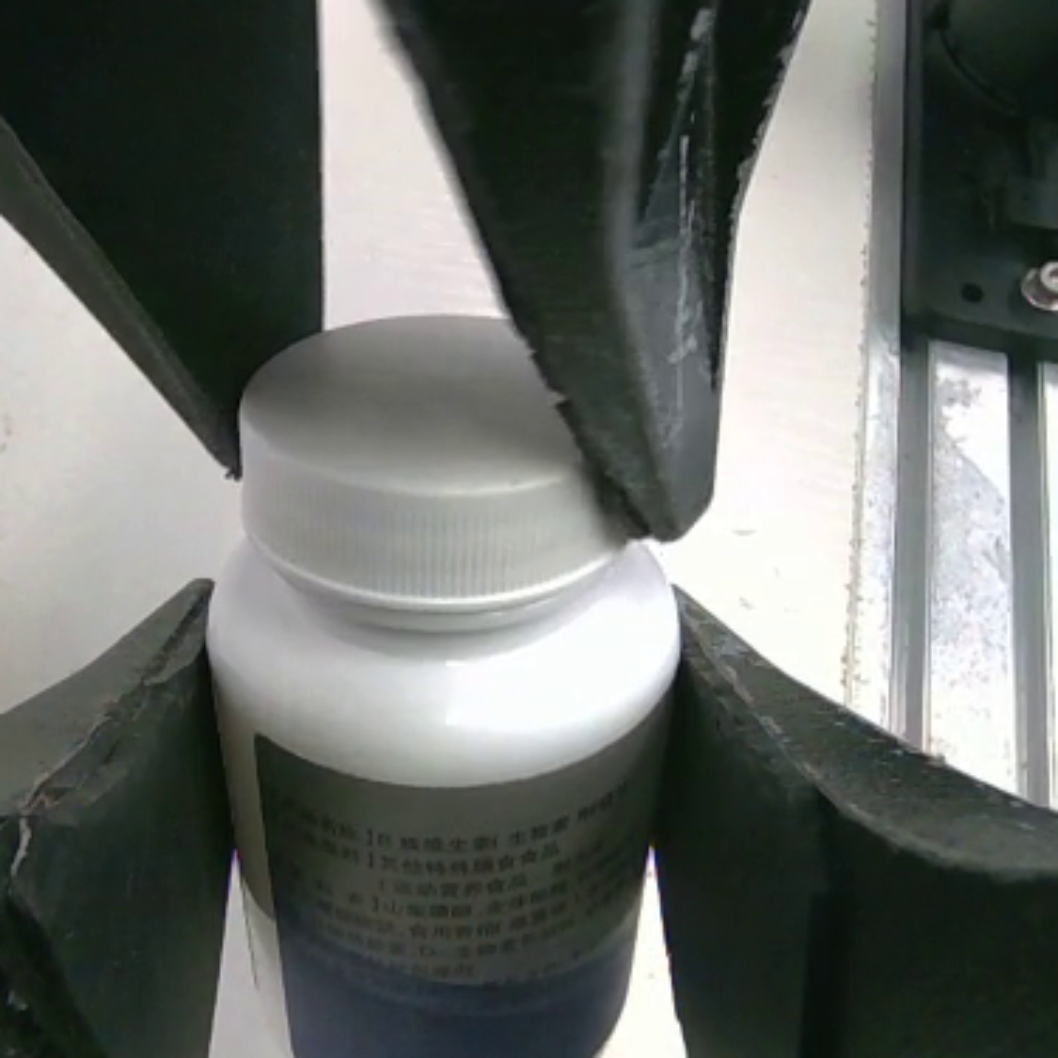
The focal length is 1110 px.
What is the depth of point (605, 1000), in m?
0.124
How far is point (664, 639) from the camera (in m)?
0.111
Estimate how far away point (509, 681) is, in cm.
10.0
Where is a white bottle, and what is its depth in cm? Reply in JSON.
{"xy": [441, 636], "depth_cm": 10.1}
